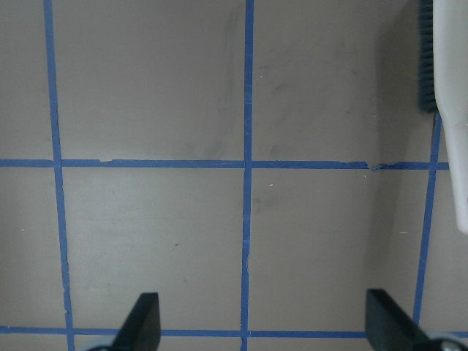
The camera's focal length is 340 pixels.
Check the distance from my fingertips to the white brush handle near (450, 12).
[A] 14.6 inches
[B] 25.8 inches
[A]
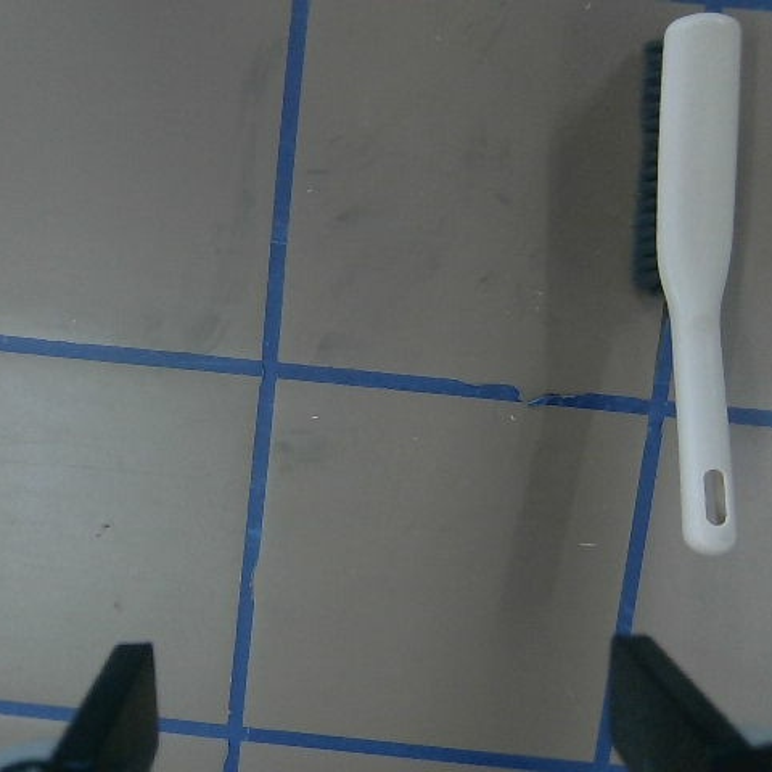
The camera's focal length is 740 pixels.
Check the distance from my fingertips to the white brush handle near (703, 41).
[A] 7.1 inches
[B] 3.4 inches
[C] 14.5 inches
[C]
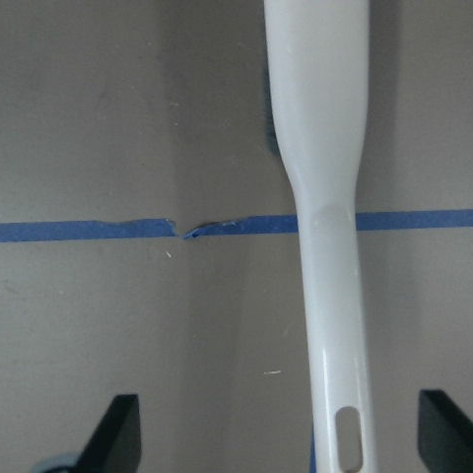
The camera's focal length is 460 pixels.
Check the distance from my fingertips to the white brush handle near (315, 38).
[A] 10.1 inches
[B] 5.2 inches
[B]
